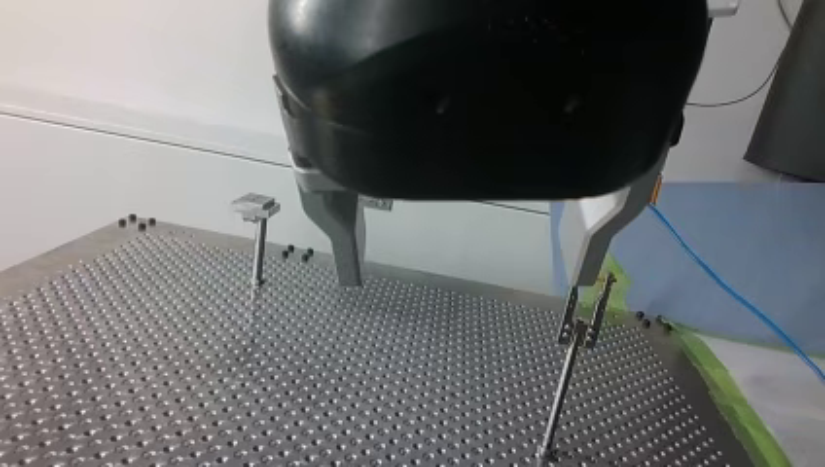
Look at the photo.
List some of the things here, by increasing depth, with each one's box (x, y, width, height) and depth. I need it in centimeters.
metal post with clamp: [537, 272, 80, 195], 47.2 cm
metal post with clamp: [232, 193, 48, 97], 66.9 cm

